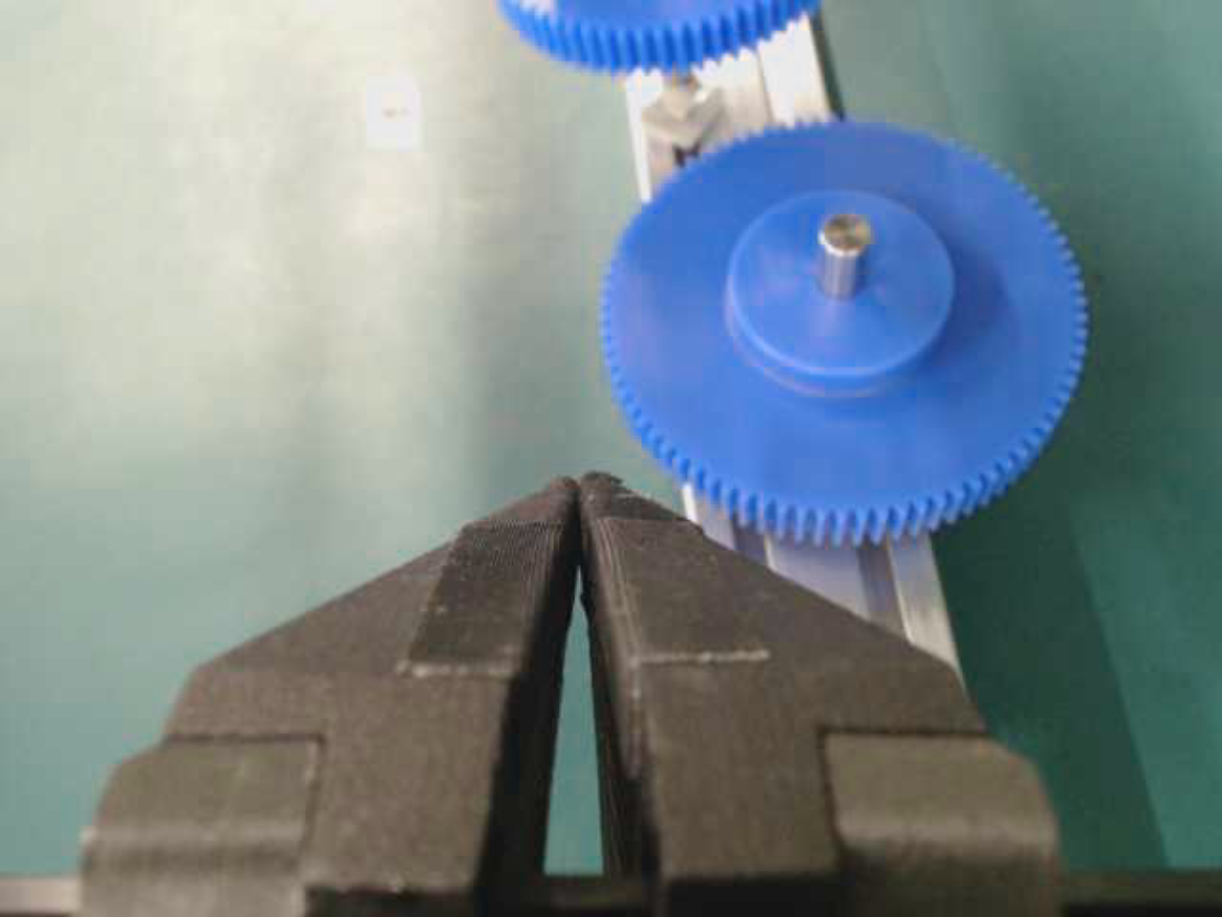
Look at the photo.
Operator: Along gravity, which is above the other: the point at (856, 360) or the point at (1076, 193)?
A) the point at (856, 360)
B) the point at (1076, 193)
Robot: A
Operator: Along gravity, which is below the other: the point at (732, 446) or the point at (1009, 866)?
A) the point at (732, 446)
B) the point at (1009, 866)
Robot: A
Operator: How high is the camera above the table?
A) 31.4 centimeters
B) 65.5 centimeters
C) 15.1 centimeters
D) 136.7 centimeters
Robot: A
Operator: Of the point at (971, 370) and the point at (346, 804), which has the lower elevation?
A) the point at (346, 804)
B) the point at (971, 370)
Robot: B
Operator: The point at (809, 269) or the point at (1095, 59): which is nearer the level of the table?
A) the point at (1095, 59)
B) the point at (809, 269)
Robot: A
